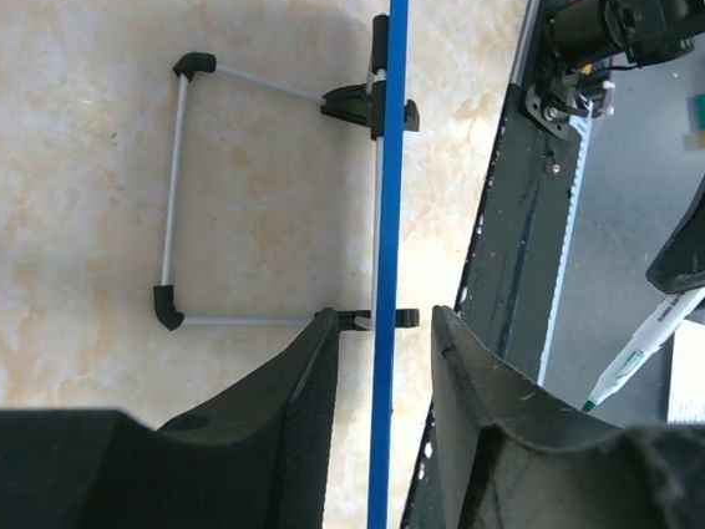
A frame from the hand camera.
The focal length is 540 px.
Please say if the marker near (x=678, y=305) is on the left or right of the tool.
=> right
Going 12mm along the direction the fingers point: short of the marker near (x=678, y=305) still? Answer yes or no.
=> Yes
